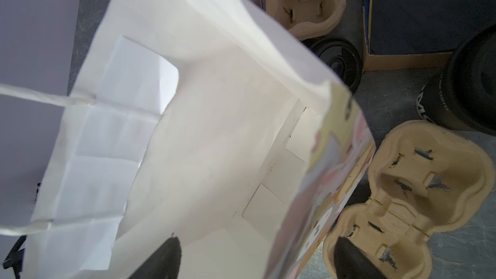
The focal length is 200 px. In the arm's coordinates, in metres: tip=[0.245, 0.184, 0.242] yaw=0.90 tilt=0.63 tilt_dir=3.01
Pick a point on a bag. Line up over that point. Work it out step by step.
Bag: pixel (141, 159)
Spot straight below the gripper: (307, 182)
Error right in the picture ≈ -0.082 m
Error up in the picture ≈ 0.038 m
Picture right, in the arm's axes = (cos(yaw), sin(yaw)) = (cos(0.90), sin(0.90)) = (0.622, 0.783)
Picture up, in the arm's axes = (-sin(yaw), cos(yaw)) = (-0.783, 0.622)
Move = error right × picture right + error up × picture up = -0.082 × (0.622, 0.783) + 0.038 × (-0.783, 0.622) = (-0.081, -0.041) m
Target = tip + move = (0.245, 0.184) + (-0.081, -0.041) = (0.164, 0.143) m
Distance to move = √((-0.081)² + (-0.041)²) = 0.091 m
Lined up before moving (within 0.02 m)? 0.091 ≥ 0.02, so no
